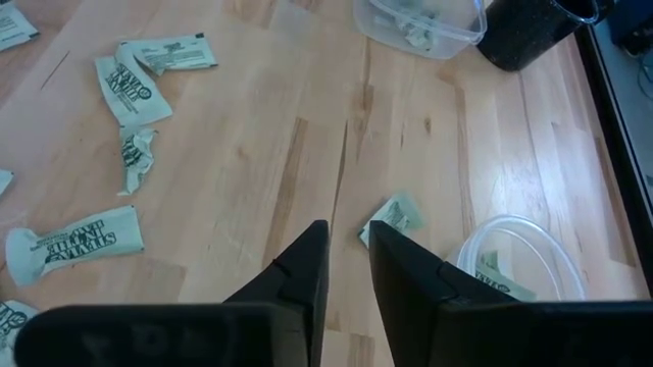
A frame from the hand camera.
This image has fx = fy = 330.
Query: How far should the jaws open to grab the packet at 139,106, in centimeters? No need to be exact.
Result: 3 cm
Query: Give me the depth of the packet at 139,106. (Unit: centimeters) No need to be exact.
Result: 23 cm
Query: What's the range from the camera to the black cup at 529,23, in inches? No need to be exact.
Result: 14 in
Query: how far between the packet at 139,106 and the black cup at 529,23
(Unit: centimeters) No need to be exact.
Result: 39 cm
